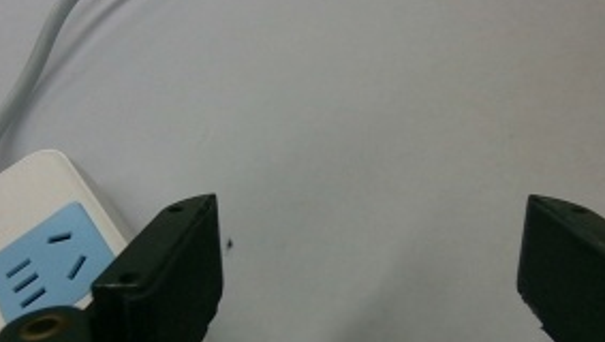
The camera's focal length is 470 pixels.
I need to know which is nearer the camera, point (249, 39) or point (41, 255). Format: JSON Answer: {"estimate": "point (41, 255)"}
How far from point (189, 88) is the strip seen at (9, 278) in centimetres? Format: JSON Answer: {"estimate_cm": 11.5}
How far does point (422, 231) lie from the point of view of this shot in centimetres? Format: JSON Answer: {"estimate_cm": 16.6}
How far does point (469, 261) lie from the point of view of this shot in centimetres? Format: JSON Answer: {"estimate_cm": 15.7}
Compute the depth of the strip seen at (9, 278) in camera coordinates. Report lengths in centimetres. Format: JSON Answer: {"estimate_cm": 14.6}
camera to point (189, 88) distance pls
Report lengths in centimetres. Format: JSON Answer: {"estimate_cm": 22.8}
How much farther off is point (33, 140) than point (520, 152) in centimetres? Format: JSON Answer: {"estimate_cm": 4.5}
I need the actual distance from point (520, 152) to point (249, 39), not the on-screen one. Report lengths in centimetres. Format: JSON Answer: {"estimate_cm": 14.3}
